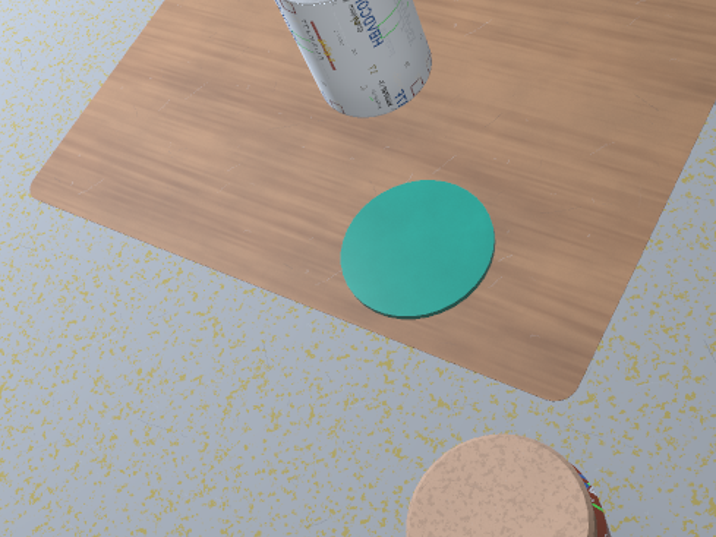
- line length the can near [349, 9] to pixel [308, 35] (centimetres): 3.4
- the can near [349, 9] depth (from camera) (centimetres): 57.9
- the coaster near [418, 249] ↔ pixel [385, 237] distance (centimetres): 2.2
- lens-to-pixel [385, 237] distance (centimetres): 60.9
- lens-to-coaster near [418, 249] distance (centimetres): 59.9
- camera range to pixel [483, 473] (centimetres): 41.4
- pixel [308, 35] range from camera (centimetres): 60.2
- dist pixel [620, 265] to pixel [251, 378] (centimetres): 21.2
